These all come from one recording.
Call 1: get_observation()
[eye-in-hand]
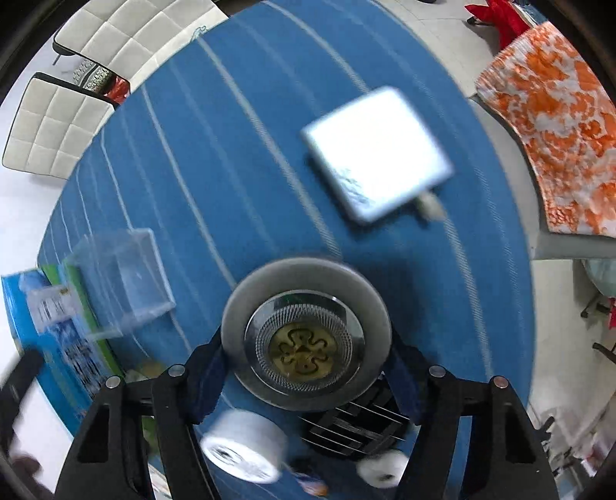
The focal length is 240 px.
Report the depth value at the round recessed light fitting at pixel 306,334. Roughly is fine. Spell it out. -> Eighty-seven millimetres
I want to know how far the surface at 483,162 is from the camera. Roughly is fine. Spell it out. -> One hundred millimetres
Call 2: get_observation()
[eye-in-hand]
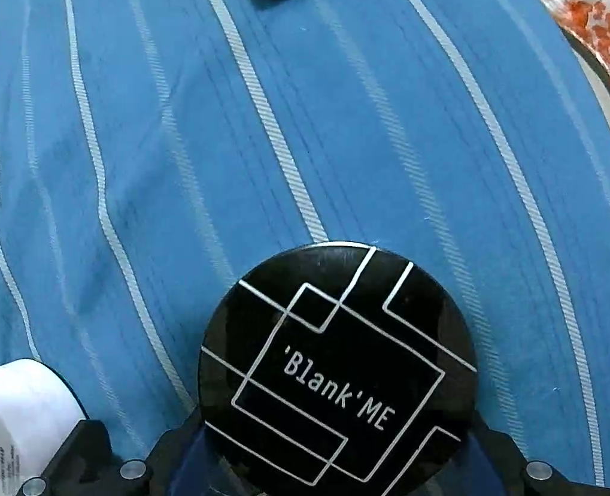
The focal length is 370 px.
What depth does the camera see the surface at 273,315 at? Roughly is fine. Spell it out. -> Ninety-three millimetres
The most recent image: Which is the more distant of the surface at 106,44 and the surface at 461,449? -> The surface at 106,44
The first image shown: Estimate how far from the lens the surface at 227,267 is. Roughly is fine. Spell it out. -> One hundred thirty-one millimetres
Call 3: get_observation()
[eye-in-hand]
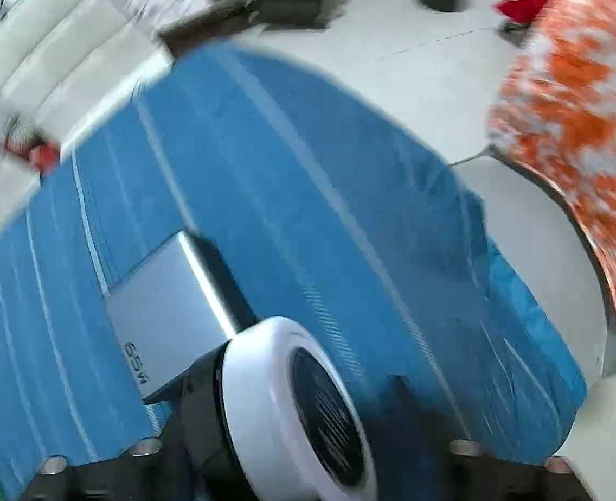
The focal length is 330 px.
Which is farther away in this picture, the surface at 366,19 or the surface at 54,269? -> The surface at 366,19
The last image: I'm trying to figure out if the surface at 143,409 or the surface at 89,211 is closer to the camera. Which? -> The surface at 143,409
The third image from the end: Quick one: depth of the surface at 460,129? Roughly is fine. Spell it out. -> One hundred millimetres
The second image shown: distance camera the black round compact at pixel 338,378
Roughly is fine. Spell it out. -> Ninety millimetres
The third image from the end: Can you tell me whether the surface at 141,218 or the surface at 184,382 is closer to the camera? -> The surface at 184,382
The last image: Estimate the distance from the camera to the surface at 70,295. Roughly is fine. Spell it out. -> One hundred seventy-six millimetres
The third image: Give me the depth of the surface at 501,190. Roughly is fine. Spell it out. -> Four hundred forty millimetres
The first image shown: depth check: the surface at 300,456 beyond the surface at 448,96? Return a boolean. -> True
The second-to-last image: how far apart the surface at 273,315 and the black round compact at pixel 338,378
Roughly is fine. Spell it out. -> Twenty-three millimetres
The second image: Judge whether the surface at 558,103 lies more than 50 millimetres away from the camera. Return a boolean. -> True
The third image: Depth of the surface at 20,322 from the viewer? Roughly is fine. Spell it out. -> One hundred eighty-four millimetres
